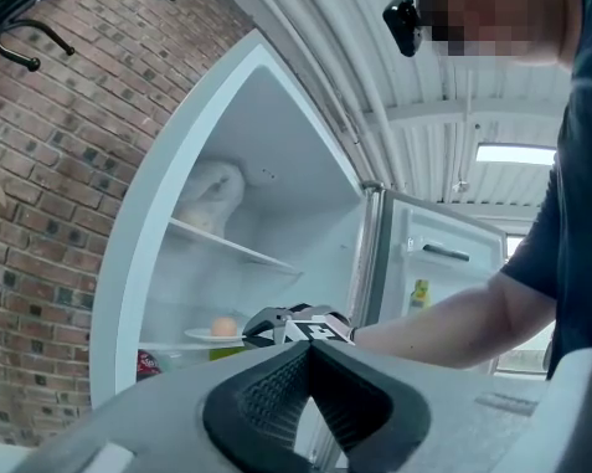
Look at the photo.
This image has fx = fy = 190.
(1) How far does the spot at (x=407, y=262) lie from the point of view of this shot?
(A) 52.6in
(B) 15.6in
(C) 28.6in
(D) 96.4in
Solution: (B)
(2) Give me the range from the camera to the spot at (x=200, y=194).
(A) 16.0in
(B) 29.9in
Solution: (A)
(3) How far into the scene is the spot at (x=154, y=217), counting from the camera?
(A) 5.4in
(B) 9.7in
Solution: (A)
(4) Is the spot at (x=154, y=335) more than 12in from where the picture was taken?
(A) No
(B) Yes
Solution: (B)
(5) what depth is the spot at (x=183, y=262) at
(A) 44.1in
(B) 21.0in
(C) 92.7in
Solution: (B)
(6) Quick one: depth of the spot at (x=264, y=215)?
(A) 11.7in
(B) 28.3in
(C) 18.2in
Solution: (B)
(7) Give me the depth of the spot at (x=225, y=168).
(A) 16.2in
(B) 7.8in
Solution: (A)
